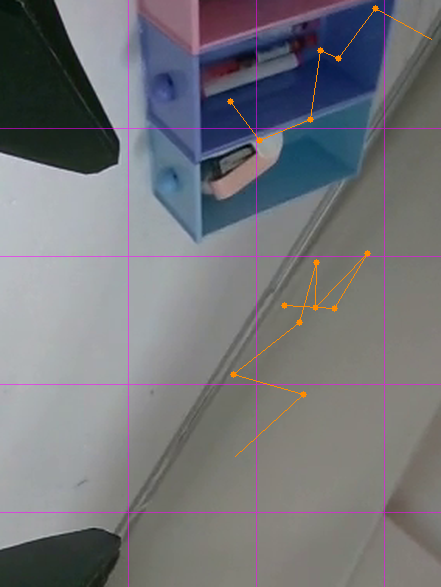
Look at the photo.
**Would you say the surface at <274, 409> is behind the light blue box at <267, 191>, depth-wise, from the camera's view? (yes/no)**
yes

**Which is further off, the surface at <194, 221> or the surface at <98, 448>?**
Comparing the surface at <98, 448> and the surface at <194, 221>, the more distant object is the surface at <98, 448>.

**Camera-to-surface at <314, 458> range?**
The depth of the surface at <314, 458> is 700 millimetres.

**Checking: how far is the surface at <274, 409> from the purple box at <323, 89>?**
The distance of the surface at <274, 409> from the purple box at <323, 89> is about 395 millimetres.

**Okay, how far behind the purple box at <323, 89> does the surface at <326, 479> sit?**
The depth gap between the purple box at <323, 89> and the farther surface at <326, 479> is 183 millimetres.

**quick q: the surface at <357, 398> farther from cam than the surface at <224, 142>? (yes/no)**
yes

